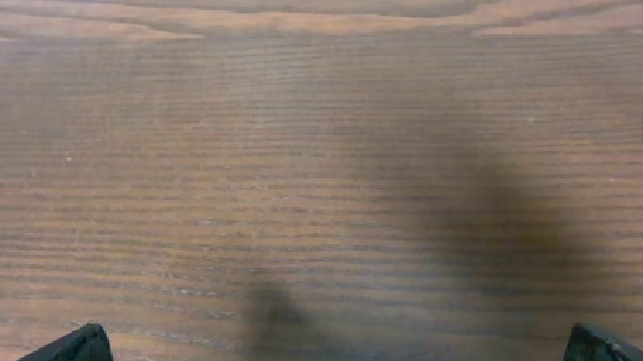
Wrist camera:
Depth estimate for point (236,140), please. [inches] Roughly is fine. 8 in
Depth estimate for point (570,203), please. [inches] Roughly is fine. 7 in
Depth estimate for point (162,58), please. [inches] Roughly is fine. 9 in
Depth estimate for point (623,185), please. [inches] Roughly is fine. 7 in
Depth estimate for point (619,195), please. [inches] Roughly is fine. 7 in
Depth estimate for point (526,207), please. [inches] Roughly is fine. 7 in
